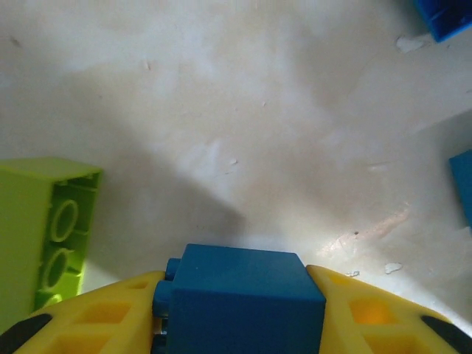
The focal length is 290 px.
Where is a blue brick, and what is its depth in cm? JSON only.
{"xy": [461, 164], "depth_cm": 9.8}
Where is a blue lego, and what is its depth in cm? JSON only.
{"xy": [231, 300], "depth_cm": 6.9}
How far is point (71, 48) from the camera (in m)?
0.098
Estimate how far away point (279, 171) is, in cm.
10.4
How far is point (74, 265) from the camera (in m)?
0.101
